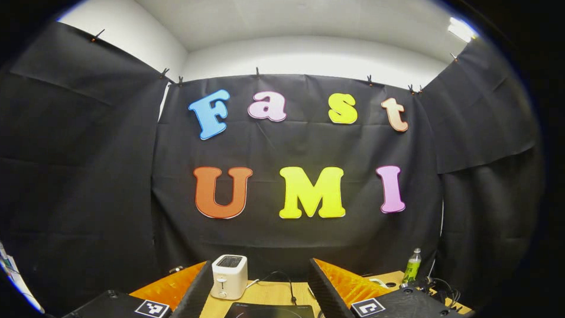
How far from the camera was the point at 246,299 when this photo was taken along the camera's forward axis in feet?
1.643

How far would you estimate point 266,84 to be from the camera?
1137 millimetres

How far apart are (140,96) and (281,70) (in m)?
0.963

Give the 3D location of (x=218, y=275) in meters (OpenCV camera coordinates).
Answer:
(-0.209, 0.439, 0.494)

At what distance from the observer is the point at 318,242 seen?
83.1 centimetres

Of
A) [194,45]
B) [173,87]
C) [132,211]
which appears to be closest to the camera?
[132,211]

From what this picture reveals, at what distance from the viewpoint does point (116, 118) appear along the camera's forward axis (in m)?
0.655

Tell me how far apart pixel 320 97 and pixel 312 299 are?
3.973 ft

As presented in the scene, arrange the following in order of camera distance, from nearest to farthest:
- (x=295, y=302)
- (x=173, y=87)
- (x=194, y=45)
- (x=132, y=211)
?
(x=295, y=302)
(x=132, y=211)
(x=173, y=87)
(x=194, y=45)

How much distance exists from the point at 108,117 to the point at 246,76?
887mm

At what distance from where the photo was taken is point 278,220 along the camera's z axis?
0.885m

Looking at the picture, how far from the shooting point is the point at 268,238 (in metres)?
0.849

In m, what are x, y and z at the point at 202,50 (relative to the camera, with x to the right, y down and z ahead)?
(-0.979, -1.672, 1.946)

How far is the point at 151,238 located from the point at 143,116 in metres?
0.782

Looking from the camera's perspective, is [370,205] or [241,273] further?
[370,205]

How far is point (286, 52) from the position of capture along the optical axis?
1772mm

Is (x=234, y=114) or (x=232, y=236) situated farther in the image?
(x=234, y=114)

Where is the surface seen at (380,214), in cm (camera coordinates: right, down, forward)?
(51.4, 30.3, 84.6)

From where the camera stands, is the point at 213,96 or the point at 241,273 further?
the point at 213,96

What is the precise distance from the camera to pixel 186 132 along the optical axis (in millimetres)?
988

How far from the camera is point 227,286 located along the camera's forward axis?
486 mm

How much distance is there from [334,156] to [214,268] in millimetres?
834

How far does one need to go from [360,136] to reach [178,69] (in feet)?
7.134
